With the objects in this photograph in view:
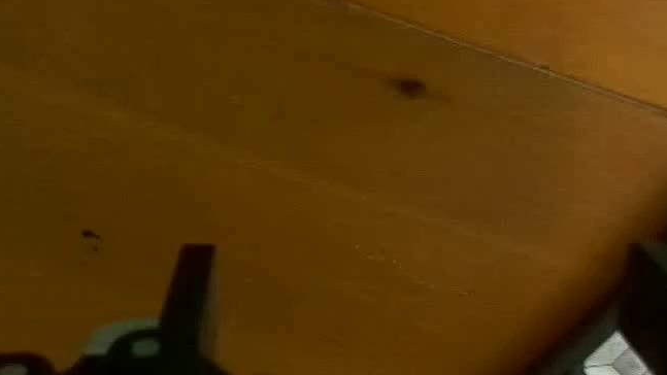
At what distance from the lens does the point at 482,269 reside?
344 millimetres

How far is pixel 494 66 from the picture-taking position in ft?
1.06

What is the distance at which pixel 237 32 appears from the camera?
12.41 inches

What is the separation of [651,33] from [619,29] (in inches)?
0.53

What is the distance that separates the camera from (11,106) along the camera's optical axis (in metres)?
0.32

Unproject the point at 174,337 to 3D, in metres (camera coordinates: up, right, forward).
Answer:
(-0.024, -0.026, 0.121)

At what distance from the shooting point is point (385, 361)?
351 millimetres

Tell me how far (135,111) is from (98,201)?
4.4 centimetres

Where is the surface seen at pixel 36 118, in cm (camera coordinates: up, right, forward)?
(3.0, -12.9, 32.0)

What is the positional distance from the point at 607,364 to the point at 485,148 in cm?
10.6

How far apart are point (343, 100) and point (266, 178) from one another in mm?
48

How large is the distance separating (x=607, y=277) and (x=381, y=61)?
5.51 inches

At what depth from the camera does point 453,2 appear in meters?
0.32

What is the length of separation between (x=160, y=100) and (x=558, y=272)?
7.53 inches

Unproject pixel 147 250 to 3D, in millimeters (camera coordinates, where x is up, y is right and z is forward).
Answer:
(-28, -84, 335)

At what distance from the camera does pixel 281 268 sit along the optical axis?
340mm

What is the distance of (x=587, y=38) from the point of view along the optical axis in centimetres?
32.2

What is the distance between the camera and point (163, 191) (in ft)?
1.08
